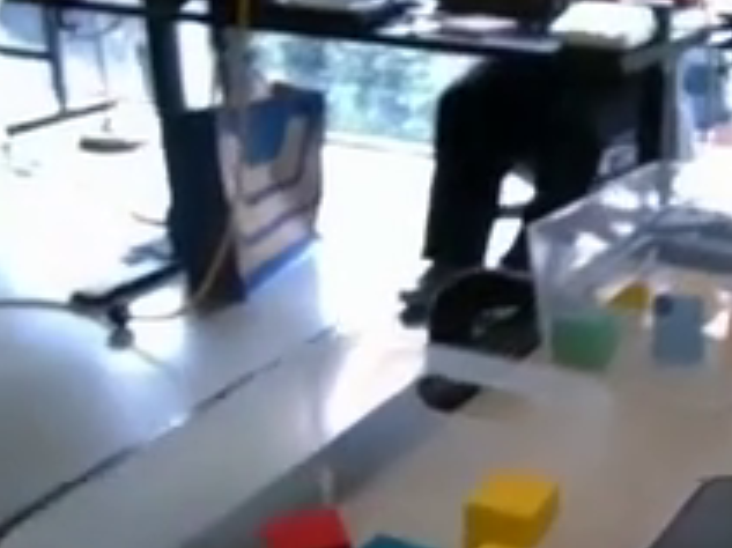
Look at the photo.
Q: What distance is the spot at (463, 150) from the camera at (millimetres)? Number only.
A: 2647
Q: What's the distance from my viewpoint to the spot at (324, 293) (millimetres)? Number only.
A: 3108
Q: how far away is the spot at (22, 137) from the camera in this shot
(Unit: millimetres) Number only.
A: 4338
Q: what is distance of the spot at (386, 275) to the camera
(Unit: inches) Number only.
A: 125.3
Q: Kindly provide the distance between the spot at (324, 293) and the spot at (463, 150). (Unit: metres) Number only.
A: 0.660
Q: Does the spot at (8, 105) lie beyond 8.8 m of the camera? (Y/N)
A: N
